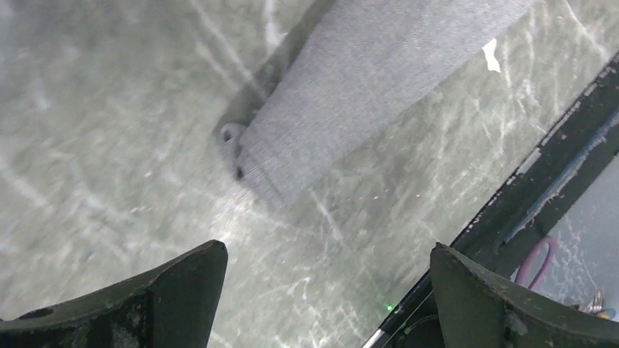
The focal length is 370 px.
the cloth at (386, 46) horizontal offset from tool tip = right 3.2 cm
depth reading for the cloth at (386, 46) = 22.5 cm
